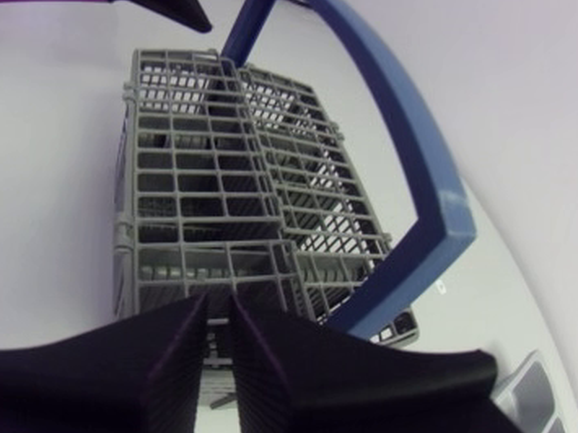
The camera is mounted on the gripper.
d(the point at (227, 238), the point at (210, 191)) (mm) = 27
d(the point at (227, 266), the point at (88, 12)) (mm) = 527
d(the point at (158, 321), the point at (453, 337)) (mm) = 396
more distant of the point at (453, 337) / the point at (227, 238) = point at (453, 337)
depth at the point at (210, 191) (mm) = 182
